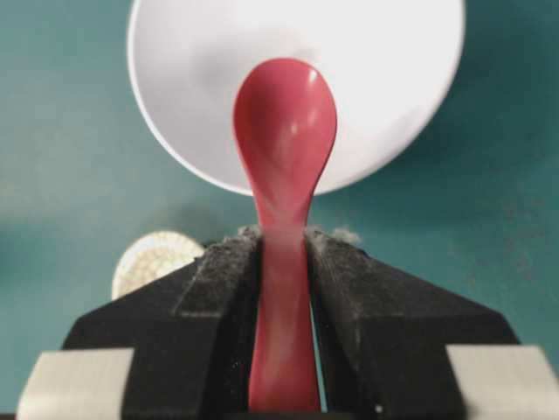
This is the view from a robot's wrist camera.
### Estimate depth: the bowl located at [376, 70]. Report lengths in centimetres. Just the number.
29.8

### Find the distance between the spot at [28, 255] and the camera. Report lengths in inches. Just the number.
14.4

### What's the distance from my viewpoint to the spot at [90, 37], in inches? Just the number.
14.6

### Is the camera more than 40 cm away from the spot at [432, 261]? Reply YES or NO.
NO

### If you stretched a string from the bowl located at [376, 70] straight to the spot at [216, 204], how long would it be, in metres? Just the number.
0.117

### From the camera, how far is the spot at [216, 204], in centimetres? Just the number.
33.1

